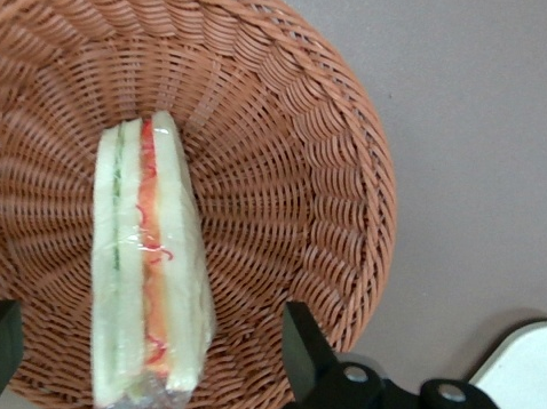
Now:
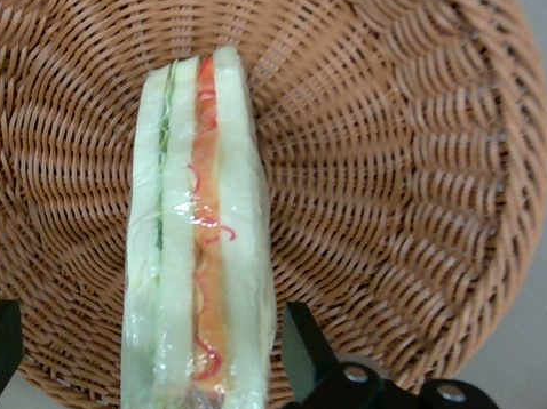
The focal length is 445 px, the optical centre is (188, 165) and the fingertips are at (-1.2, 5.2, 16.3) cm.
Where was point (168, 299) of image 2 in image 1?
[124, 306]
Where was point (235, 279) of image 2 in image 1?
[172, 288]
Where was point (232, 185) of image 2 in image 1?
[169, 219]
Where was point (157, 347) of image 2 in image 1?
[117, 342]
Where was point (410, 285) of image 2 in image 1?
[317, 285]
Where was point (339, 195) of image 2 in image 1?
[258, 219]
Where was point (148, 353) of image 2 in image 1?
[111, 348]
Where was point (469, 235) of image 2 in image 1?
[351, 244]
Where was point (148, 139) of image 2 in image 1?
[104, 186]
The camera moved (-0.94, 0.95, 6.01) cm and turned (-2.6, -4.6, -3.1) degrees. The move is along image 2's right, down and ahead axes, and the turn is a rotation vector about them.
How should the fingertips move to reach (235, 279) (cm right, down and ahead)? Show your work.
In image 1: (172, 288)
Lens distortion: small
Without the rotation = (172, 288) rotated by (2.6, 4.6, 3.1) degrees = (202, 266)
Disparity in x = 202 - 235 = -33 px
Pixels from centre = 202 - 188 = 14 px
Depth = (focal length × move right - pixels from centre × move ahead) / disparity = (445 × (-0.94) - 14 × 6.01) / (-33) = (-418.3 - 84.14) / (-33) = -502.44 / (-33) = 15.2 cm
Right of the camera = (x - centre x) × depth / focal length = (235 - 188) × 15.2 / 445 = 1.6 cm
Down from the camera = (y - centre y) × depth / focal length = (279 - 165) × 15.2 / 445 = 3.9 cm
From the fingertips = (right, down, depth) - fingertips = (1.6, 3.9, 15.2) - (-1.2, 5.2, 16.3) = (2.8, -1.3, -1.1) cm
Between the fingers? maybe
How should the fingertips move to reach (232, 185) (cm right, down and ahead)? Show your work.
In image 1: (169, 219)
Lens distortion: small
Without the rotation = (169, 219) rotated by (2.6, 4.6, 3.1) degrees = (202, 198)
Disparity in x = 202 - 232 = -30 px
Pixels from centre = 202 - 188 = 14 px
Depth = (focal length × move right - pixels from centre × move ahead) / disparity = (445 × (-0.94) - 14 × 6.01) / (-30) = (-418.3 - 84.14) / (-30) = -502.44 / (-30) = 16.7 cm
Right of the camera = (x - centre x) × depth / focal length = (232 - 188) × 16.7 / 445 = 1.7 cm
Down from the camera = (y - centre y) × depth / focal length = (185 - 165) × 16.7 / 445 = 0.8 cm
From the fingertips = (right, down, depth) - fingertips = (1.7, 0.8, 16.7) - (-1.2, 5.2, 16.3) = (2.9, -4.4, 0.4) cm
Between the fingers? no
